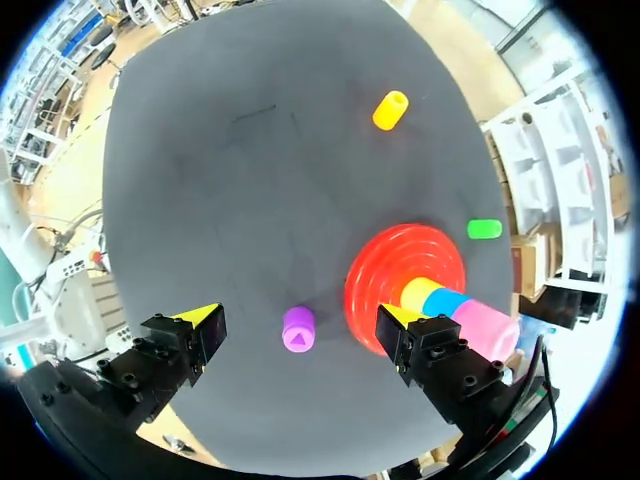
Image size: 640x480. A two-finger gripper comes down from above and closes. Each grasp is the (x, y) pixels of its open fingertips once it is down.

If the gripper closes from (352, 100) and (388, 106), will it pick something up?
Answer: No

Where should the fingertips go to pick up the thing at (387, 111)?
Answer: [[372, 101], [404, 123]]

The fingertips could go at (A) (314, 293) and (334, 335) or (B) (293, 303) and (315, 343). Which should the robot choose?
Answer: B

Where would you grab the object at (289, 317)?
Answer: [[274, 325], [323, 325]]

